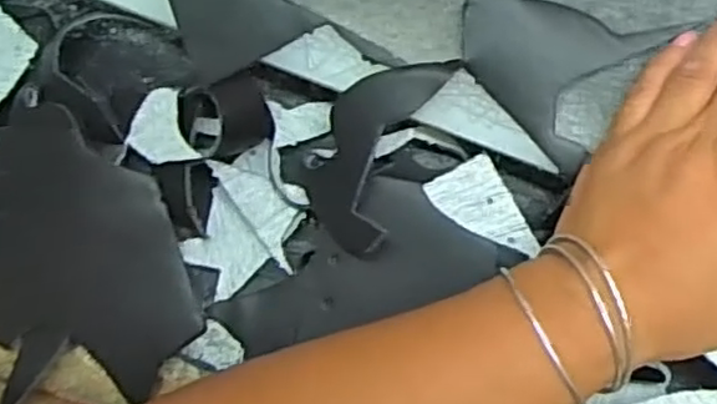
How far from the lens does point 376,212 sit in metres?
0.373

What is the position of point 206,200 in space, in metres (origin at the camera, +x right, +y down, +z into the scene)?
(-0.072, -0.002, 0.390)

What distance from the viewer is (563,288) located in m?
0.302

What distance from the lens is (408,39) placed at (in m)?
0.353

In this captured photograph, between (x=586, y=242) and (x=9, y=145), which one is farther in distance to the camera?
(x=9, y=145)

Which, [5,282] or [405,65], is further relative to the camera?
[5,282]

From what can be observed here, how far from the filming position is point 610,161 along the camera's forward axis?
0.323m

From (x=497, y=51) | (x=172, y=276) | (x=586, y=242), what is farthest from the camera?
(x=172, y=276)

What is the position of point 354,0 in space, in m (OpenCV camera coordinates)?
(-0.001, -0.093, 0.362)

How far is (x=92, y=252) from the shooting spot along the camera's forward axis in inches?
15.22

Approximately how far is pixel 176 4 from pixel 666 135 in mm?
225

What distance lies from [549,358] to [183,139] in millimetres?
194

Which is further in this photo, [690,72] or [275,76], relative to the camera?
[275,76]

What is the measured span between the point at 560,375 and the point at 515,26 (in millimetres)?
155

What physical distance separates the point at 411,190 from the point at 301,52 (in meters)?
0.082

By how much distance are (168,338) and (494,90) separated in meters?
0.190

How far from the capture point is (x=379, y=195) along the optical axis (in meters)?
0.376

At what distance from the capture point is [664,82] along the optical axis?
326 mm

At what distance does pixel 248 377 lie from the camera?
29.4cm

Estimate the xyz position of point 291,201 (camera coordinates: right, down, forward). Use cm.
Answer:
(-3.1, -0.1, 38.9)

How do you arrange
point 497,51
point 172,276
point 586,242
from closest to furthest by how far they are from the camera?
point 586,242, point 497,51, point 172,276

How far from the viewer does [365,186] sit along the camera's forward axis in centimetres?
37.4

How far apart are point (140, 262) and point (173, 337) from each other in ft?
0.125
